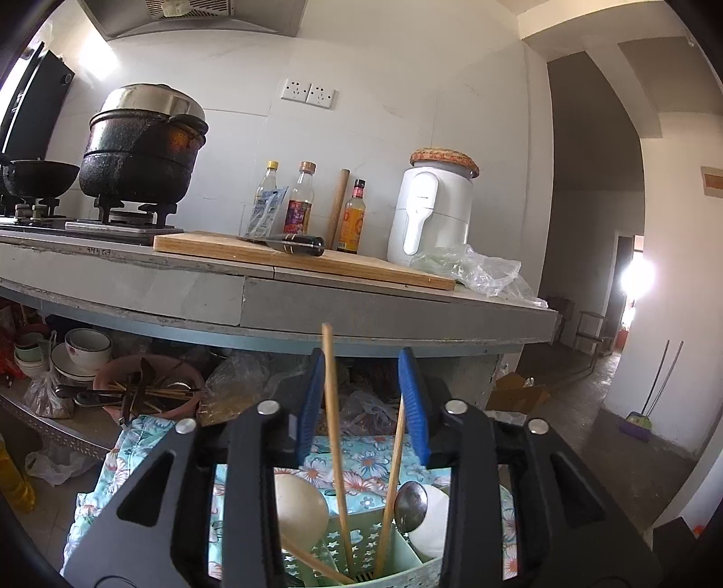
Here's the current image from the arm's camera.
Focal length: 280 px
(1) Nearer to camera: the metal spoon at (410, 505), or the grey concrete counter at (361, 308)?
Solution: The metal spoon
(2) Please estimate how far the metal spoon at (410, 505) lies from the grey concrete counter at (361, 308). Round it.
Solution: About 0.23 metres
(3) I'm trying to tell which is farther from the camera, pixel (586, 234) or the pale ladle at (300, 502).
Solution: Pixel (586, 234)
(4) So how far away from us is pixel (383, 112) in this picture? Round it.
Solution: About 0.85 metres
